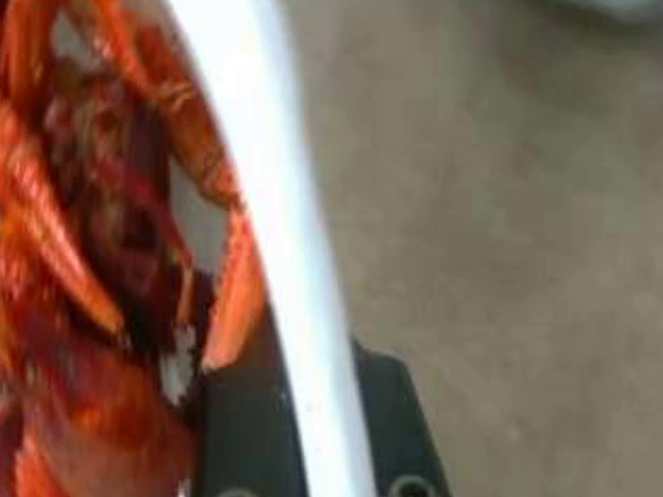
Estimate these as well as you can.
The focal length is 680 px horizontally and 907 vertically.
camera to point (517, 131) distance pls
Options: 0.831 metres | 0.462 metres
0.831 metres
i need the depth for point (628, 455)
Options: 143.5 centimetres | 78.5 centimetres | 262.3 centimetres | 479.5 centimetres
78.5 centimetres
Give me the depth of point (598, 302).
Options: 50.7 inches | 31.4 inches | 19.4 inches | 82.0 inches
31.4 inches
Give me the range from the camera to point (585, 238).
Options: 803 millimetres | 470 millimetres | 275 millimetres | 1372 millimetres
803 millimetres
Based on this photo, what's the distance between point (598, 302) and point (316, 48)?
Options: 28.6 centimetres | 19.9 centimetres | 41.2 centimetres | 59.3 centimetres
41.2 centimetres
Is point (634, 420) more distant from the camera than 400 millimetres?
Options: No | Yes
Yes
